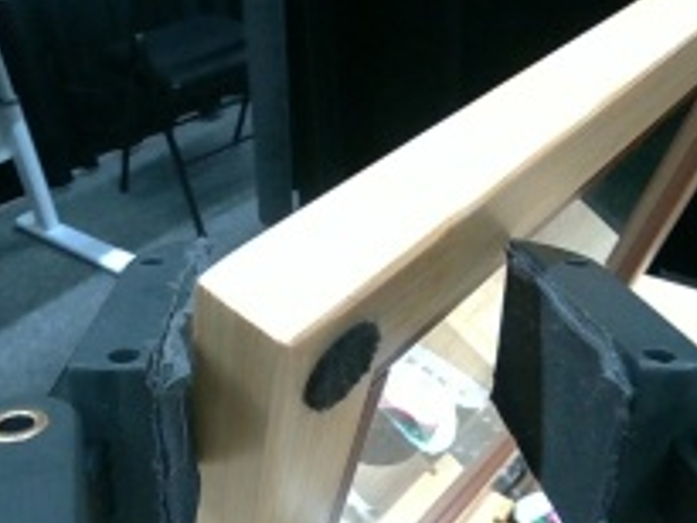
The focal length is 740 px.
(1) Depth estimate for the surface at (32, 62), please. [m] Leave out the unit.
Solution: 2.09
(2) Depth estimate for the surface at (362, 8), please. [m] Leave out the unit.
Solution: 1.39
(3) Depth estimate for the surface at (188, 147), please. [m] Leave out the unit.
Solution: 2.47
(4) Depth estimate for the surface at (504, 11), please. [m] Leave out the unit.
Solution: 1.25
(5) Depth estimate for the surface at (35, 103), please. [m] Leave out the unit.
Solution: 2.14
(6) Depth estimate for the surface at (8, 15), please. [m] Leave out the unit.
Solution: 2.00
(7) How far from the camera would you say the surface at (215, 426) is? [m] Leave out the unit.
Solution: 0.09
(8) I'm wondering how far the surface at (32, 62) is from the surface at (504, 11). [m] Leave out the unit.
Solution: 1.44
